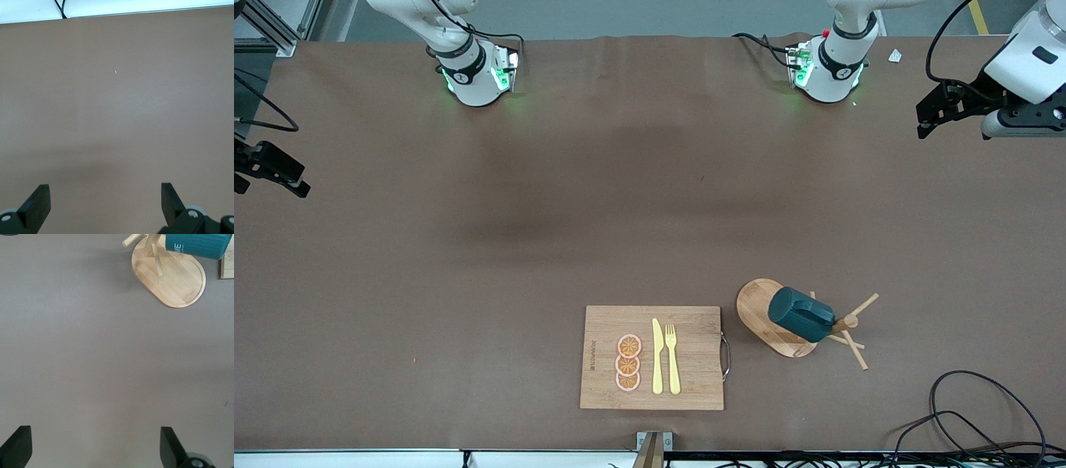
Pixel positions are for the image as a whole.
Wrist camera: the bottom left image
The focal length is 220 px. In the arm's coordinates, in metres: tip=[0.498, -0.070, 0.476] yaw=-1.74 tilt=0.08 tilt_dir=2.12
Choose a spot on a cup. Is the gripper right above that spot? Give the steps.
Cup: pixel (201, 238)
Going straight down, the gripper lands at: (115, 355)
Error right in the picture ≈ 0.150 m
Error up in the picture ≈ 0.222 m
Picture right, in the arm's axes = (cos(yaw), sin(yaw)) = (cos(-1.74), sin(-1.74)) = (-0.168, -0.986)
Picture up, in the arm's axes = (-sin(yaw), cos(yaw)) = (0.986, -0.168)
Move = error right · picture right + error up · picture up = 0.150 · (-0.168, -0.986) + 0.222 · (0.986, -0.168) = (0.194, -0.185) m
Target = tip + move = (0.498, -0.070) + (0.194, -0.185) = (0.692, -0.255) m
Length of the move = √(0.194² + (-0.185)²) = 0.268 m
Lined up (within 0.02 m)? 0.268 ≥ 0.02, so no
